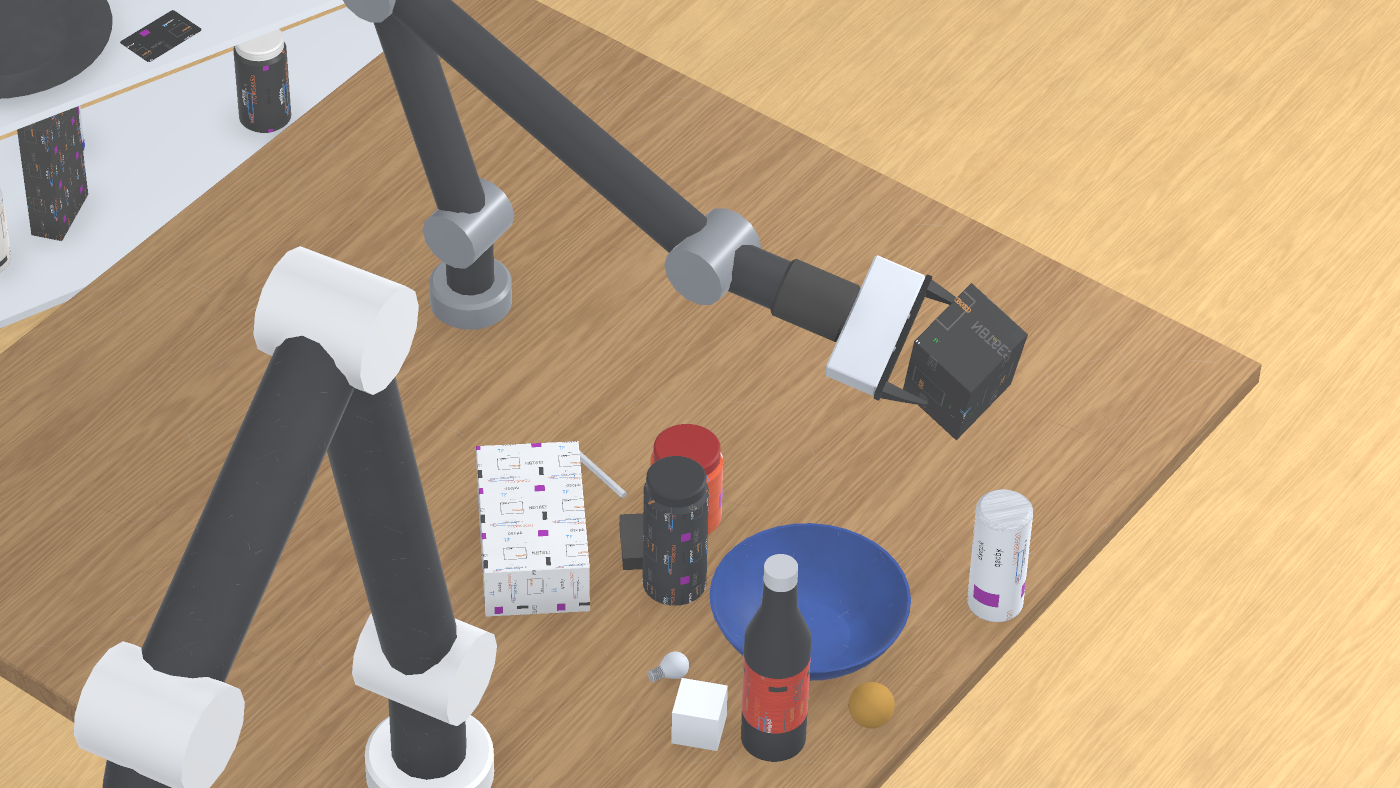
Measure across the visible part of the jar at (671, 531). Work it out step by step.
True span ≈ 6.0 cm
Edge pixels: (643, 531), (707, 531)
Span in pixels = 707 - 643 = 64 px
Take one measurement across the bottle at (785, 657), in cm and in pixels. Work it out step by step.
True span ≈ 5.8 cm
Edge pixels: (744, 656), (809, 659)
Span in pixels = √((809 - 744)² + (659 - 656)²) = 65 px
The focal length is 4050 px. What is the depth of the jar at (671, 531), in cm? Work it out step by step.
Depth = focal length · true span / span in pixels = 4050 · 6.0 / 64 = 379.7 cm
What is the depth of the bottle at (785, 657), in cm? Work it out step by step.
Depth = focal length · true span / span in pixels = 4050 · 5.8 / 65 = 361.4 cm
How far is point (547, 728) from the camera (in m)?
3.724
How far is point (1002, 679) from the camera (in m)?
4.592
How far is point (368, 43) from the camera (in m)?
5.345
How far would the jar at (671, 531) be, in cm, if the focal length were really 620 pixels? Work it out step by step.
Depth = focal length · true span / span in pixels = 620 · 6.0 / 64 = 58.1 cm
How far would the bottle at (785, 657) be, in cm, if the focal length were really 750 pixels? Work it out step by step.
Depth = focal length · true span / span in pixels = 750 · 5.8 / 65 = 66.9 cm
